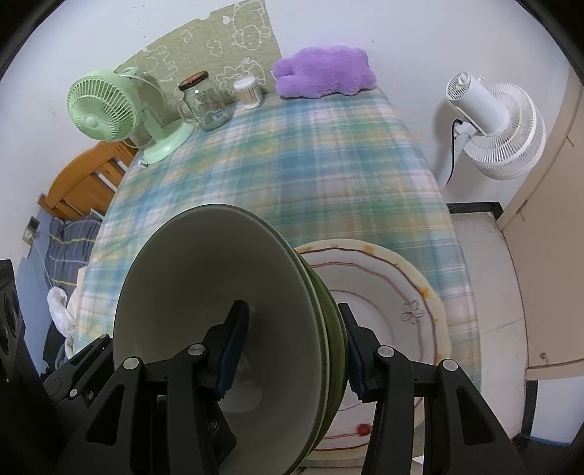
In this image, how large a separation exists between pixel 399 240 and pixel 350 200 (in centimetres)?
8.1

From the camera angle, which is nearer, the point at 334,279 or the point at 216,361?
the point at 216,361

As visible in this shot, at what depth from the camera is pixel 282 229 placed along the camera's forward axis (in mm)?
283

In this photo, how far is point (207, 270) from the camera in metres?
0.115

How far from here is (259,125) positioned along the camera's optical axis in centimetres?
40.8

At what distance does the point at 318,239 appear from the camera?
264 mm

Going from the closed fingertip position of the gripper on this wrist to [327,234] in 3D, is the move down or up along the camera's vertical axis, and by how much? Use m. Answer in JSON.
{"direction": "up", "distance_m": 0.056}

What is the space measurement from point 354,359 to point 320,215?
21.9 cm

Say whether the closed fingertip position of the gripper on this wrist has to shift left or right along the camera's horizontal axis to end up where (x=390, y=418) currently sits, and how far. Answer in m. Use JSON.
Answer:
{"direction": "right", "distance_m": 0.027}

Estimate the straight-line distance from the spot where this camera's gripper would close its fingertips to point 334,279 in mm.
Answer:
81

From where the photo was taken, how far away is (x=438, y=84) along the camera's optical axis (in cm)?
39.4

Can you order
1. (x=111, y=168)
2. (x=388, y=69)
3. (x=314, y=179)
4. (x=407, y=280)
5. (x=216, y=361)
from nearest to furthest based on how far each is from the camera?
(x=216, y=361)
(x=407, y=280)
(x=314, y=179)
(x=388, y=69)
(x=111, y=168)

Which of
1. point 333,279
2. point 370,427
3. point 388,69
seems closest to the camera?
point 370,427

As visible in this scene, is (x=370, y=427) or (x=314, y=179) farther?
(x=314, y=179)

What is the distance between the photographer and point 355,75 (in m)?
0.358

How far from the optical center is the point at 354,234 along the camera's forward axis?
10.07 inches

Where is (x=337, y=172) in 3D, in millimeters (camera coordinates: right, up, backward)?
(68, 111, -303)

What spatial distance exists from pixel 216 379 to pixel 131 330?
76mm

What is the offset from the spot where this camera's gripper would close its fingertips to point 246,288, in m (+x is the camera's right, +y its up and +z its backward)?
(-0.023, 0.017, 0.017)

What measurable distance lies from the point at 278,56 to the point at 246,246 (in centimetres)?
54.8

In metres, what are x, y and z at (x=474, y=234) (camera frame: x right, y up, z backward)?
(0.958, 0.083, -0.877)

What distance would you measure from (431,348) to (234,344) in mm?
157

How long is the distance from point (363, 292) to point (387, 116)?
34.5cm

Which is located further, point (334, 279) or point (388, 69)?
point (388, 69)

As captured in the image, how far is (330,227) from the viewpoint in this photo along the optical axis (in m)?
0.267

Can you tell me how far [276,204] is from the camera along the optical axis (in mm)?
302

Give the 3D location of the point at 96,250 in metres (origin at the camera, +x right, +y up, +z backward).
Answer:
(-0.457, -0.001, -0.384)
